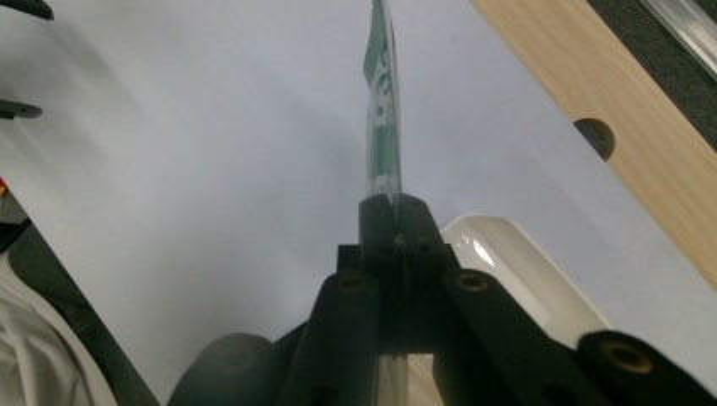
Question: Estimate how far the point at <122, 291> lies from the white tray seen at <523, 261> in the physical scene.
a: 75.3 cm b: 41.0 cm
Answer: b

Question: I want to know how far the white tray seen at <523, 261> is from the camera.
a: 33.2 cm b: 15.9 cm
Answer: a

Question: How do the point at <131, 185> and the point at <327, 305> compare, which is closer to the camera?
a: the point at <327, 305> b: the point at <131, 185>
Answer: a

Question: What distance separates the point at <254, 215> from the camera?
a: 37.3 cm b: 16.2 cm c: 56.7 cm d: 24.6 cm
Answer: a

